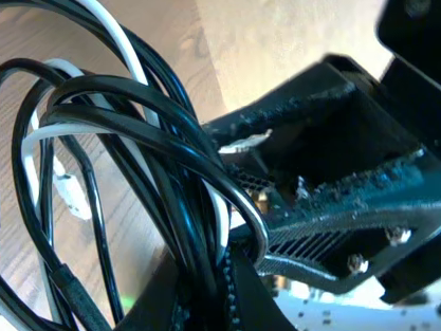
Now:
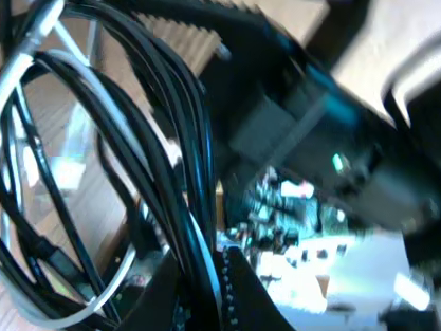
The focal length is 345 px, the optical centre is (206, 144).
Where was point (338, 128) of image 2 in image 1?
moved
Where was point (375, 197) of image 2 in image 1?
moved
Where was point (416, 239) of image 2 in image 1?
moved
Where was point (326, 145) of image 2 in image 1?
moved
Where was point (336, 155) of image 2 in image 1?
moved
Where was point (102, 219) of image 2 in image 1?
[147, 234]
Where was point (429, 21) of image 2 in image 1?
out of view
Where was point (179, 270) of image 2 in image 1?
on the gripper
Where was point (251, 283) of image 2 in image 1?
on the gripper
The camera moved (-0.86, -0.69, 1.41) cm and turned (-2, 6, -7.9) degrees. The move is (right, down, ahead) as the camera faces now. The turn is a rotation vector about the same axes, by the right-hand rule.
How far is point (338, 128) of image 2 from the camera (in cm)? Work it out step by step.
In image 1: it moved, so can't triangulate
Estimated depth: about 16.6 cm
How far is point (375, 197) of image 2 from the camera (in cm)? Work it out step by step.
In image 1: it moved, so can't triangulate
Estimated depth: about 18.1 cm
